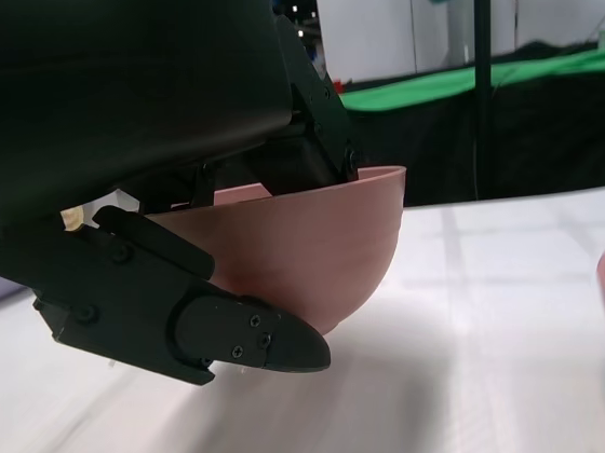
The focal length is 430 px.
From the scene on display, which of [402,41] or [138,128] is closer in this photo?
[138,128]

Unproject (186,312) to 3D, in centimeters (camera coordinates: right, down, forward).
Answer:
(-2.6, 1.9, 9.4)

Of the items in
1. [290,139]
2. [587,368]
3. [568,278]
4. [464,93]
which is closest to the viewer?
[290,139]

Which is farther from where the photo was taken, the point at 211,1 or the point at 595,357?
the point at 595,357

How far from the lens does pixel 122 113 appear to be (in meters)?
0.062

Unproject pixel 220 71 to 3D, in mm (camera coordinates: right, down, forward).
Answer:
(-14, -27, 74)

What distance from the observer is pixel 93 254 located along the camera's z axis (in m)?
0.082

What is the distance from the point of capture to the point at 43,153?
0.057m

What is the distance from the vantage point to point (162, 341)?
0.302ft

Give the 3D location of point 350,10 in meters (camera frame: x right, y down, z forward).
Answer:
(0.240, -1.081, 2.153)

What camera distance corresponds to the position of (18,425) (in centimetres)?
19.4

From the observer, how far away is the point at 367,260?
0.133 metres

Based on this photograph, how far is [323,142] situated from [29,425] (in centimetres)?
19.0

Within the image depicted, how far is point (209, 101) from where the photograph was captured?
73 millimetres

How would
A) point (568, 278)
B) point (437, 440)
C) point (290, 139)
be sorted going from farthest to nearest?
point (568, 278) → point (437, 440) → point (290, 139)

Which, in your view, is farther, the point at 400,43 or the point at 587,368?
the point at 400,43

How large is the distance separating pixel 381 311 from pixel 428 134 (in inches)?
23.43

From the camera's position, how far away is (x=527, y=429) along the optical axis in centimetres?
15.1

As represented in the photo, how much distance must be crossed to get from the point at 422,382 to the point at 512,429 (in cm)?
4.1

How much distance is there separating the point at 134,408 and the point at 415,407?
0.416 ft

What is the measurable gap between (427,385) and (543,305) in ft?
0.301

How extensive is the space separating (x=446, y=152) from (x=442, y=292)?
56.7 centimetres

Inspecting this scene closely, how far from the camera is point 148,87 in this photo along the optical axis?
6.4 centimetres
